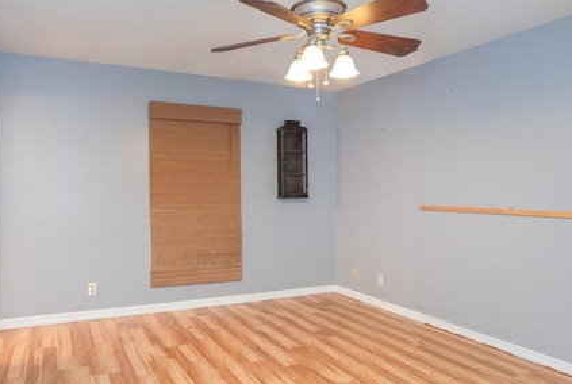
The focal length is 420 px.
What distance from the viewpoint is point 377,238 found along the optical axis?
4.65m

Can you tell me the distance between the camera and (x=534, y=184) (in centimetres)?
329

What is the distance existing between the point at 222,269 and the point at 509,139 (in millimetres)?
2953

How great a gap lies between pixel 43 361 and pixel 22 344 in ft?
1.60

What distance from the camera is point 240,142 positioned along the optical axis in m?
4.67

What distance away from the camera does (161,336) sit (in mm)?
3510

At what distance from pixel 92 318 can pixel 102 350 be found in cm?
85

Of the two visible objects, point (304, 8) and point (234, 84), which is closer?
point (304, 8)

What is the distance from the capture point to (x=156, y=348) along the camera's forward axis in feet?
10.6

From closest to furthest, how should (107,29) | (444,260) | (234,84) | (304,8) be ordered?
1. (304,8)
2. (107,29)
3. (444,260)
4. (234,84)

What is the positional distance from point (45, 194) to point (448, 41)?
148 inches

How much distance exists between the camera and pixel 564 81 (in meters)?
3.12

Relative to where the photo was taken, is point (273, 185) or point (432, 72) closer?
point (432, 72)

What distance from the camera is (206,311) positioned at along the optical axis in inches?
168

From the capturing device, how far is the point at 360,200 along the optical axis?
4893 mm

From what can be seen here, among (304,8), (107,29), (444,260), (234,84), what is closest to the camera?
(304,8)

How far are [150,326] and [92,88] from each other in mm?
2324

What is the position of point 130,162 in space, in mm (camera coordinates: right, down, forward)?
(-1562, -291, 4077)

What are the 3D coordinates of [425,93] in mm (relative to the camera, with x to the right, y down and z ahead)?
(1314, -938, 4141)

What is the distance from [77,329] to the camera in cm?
362

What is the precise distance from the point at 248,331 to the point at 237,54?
246 centimetres

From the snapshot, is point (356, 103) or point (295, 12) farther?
point (356, 103)

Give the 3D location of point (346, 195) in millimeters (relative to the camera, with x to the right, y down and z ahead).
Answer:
(707, 40, 5086)
